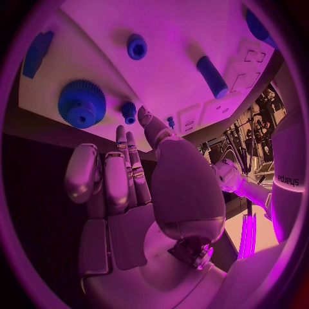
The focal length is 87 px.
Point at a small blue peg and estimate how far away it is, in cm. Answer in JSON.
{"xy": [129, 112], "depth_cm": 11.3}
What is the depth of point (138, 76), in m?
0.08
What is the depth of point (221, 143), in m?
1.26
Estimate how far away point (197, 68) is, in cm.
8.0
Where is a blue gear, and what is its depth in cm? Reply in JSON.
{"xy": [82, 104], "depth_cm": 7.0}
